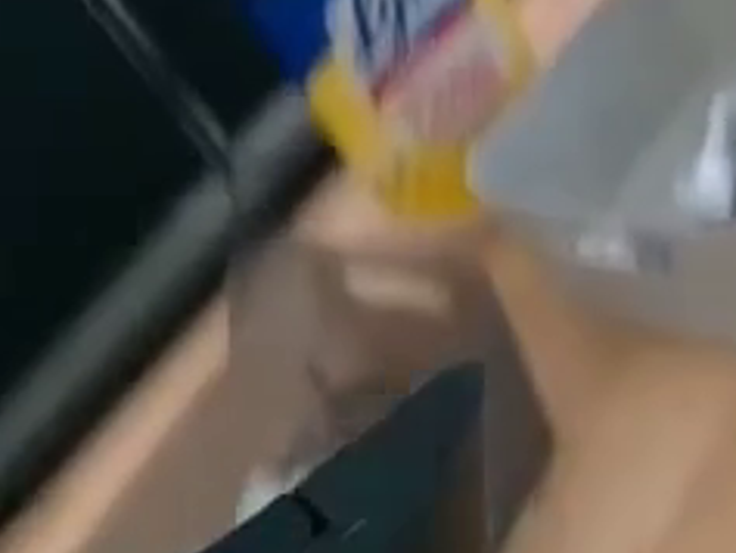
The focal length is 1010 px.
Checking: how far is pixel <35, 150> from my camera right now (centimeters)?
233.0 centimeters, roughly.
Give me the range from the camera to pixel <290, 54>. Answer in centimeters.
It's roughly 45.0 centimeters from the lens.
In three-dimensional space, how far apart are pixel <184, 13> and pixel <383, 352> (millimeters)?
Looks like 2238 millimeters.
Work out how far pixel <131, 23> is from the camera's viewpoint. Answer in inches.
Looks like 95.6 inches.
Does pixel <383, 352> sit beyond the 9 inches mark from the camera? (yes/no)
Yes
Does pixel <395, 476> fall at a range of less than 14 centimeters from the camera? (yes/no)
Yes
